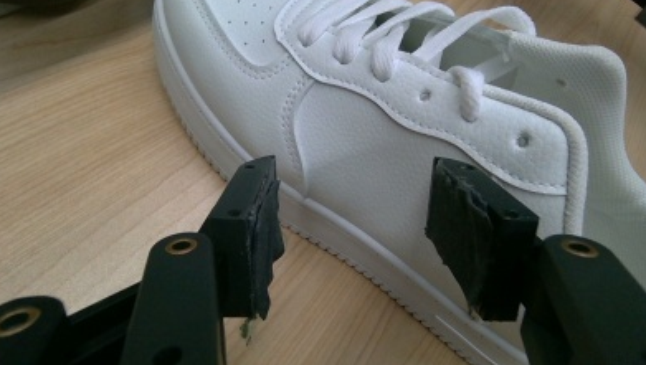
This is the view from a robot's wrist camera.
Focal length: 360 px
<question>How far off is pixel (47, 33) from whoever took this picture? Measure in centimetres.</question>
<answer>17.6</answer>
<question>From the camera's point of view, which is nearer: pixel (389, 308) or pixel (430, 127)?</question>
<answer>pixel (430, 127)</answer>
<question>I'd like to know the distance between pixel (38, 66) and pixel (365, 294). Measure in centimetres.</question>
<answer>18.9</answer>
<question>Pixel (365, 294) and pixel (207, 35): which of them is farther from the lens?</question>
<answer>pixel (365, 294)</answer>
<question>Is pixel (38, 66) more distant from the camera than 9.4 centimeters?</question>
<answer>yes</answer>
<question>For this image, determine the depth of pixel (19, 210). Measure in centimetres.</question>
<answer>14.0</answer>
